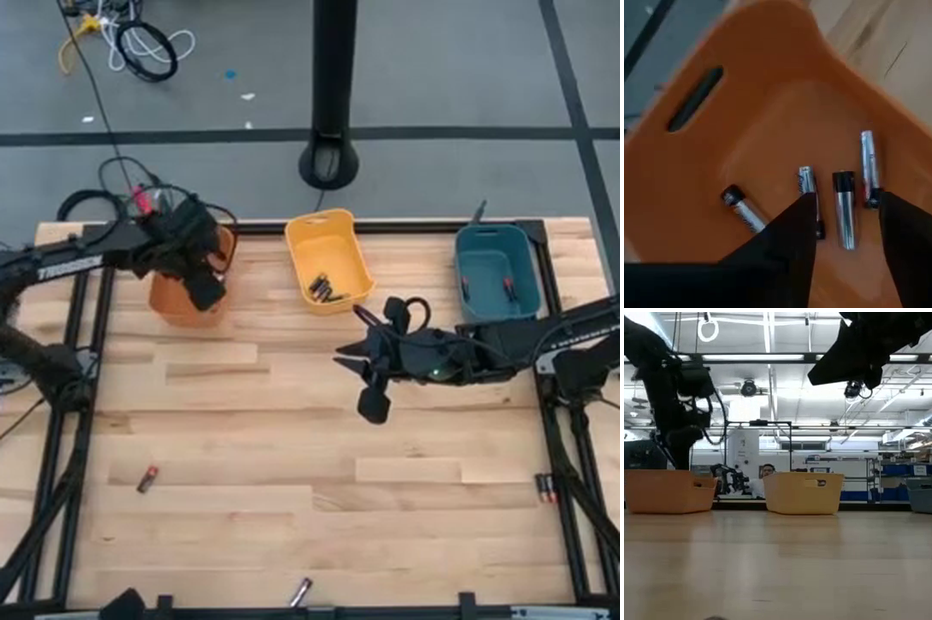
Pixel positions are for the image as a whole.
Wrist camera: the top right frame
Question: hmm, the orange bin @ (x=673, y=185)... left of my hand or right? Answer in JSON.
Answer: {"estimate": "left"}

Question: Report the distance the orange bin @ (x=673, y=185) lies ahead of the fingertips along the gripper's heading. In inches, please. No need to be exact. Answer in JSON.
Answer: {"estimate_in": 2}

